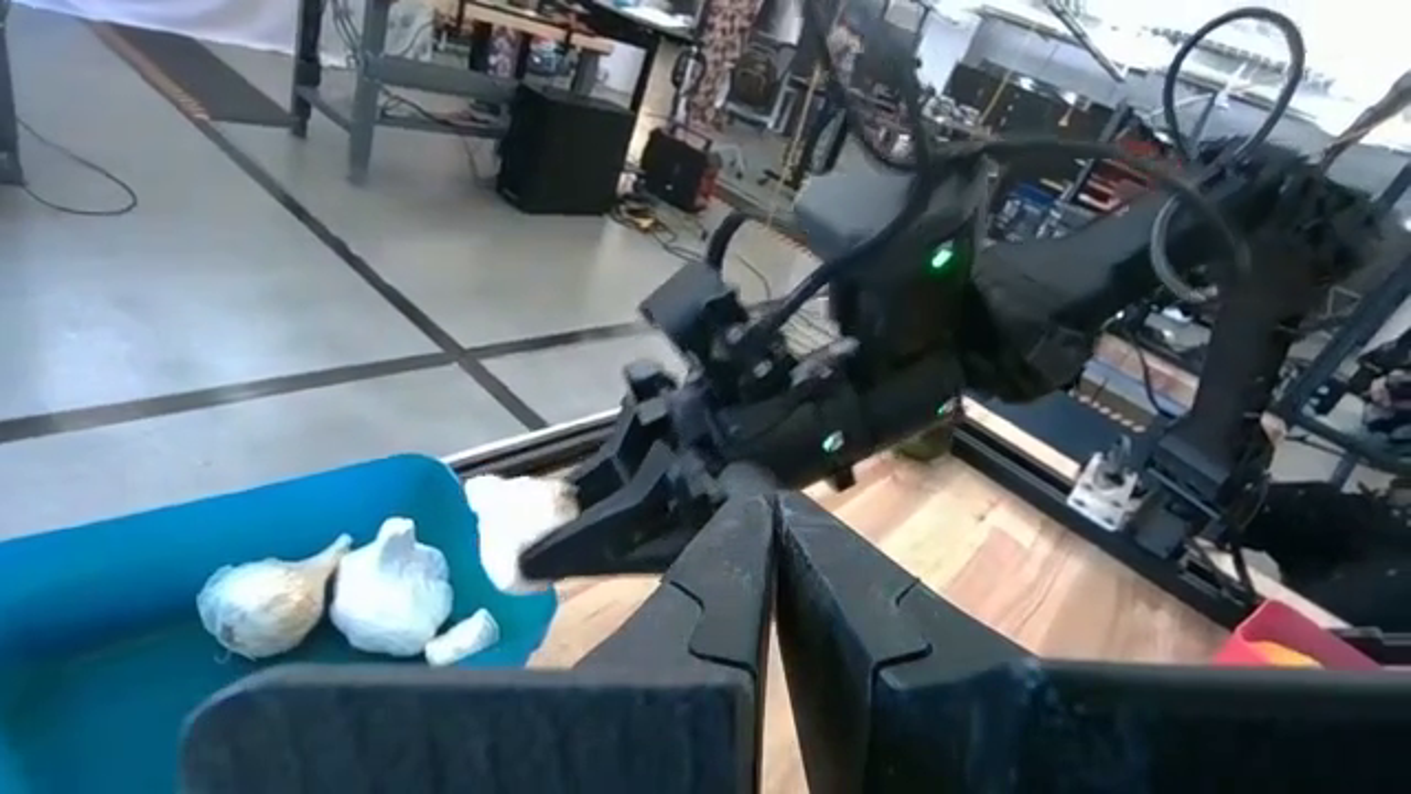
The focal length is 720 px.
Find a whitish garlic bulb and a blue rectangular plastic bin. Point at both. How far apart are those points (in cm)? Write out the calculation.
Whitish garlic bulb: pixel (521, 506), depth ≈ 29.6 cm
Blue rectangular plastic bin: pixel (115, 662), depth ≈ 29.3 cm
Gap across the image ≈ 18.0 cm
Depth gap = 29.6 - 29.3 = 0.3 cm
Total distance = sqrt(gap across the image^2 + depth gap^2) = sqrt(18.0^2 + 0.3^2) = 18.0 cm
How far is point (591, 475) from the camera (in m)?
0.32
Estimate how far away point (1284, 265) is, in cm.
43.3
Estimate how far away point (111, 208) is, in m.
2.31
